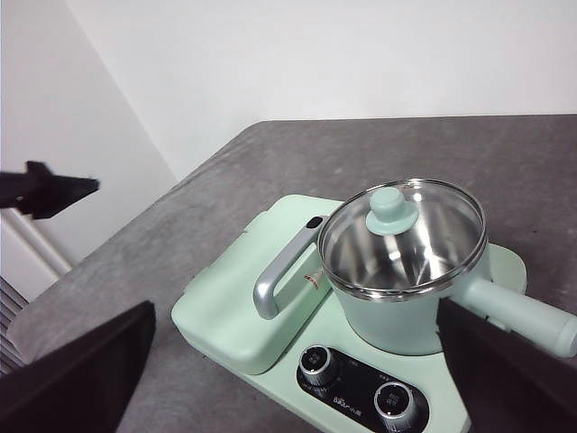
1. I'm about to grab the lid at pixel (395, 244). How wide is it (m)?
Roughly 0.106 m
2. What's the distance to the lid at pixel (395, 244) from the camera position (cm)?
Roughly 40.3 cm
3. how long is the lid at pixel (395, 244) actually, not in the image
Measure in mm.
Roughly 154 mm
